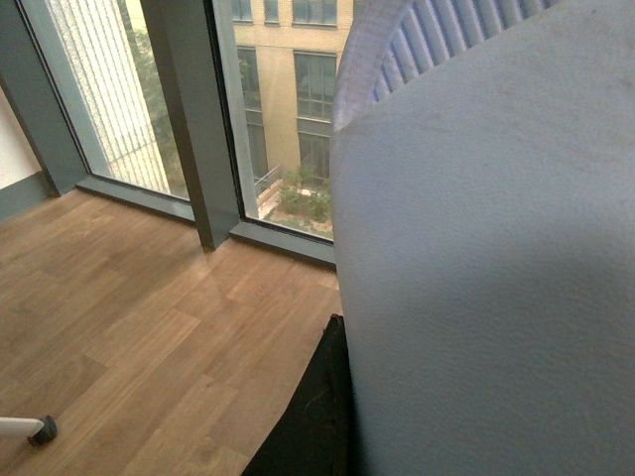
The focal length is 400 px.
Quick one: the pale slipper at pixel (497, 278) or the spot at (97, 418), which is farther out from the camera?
the spot at (97, 418)
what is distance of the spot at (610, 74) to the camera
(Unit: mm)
60 mm
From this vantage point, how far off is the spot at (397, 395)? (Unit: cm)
7 cm
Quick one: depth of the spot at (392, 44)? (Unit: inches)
3 in
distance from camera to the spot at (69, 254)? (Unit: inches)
49 in
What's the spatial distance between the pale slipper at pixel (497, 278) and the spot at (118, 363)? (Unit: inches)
41 in
